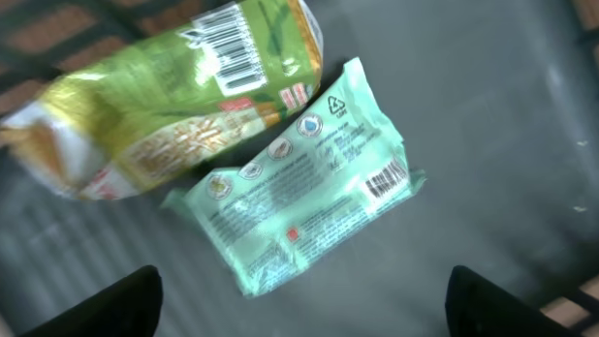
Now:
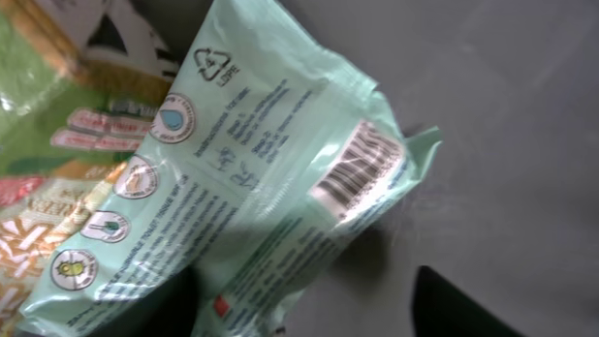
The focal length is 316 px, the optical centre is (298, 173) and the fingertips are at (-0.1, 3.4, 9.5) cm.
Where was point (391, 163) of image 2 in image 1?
[402, 182]
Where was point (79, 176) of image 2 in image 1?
[260, 111]
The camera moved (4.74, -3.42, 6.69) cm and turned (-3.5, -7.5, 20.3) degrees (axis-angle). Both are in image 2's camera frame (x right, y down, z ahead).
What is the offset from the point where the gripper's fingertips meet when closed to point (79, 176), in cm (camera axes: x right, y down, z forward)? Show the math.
Match in image 1: (260, 111)
Lens distortion: small
With the camera's turn undone = (260, 111) rotated by (3.5, 7.5, -20.3) degrees = (278, 102)
Disparity in x = 278 - 79 = 199 px
Pixels from centre = 278 - 298 = -20 px
Depth = (focal length · move right - pixels from centre · move ahead) / disparity = (316 · 4.74 - (-20) · 6.69) / 199 = (1497.84 - (-133.8)) / 199 = 1631.64 / 199 = 8.2 cm
Right of the camera = (x - centre x) · depth / focal length = (79 - 298) · 8.2 / 316 = -5.7 cm
Down from the camera = (y - centre y) · depth / focal length = (176 - 173) · 8.2 / 316 = 0.1 cm
From the fingertips = (right, down, depth) - fingertips = (-5.7, 0.1, 8.2) - (-0.1, 3.4, 9.5) = (-5.6, -3.3, -1.3) cm
Between the fingers? no
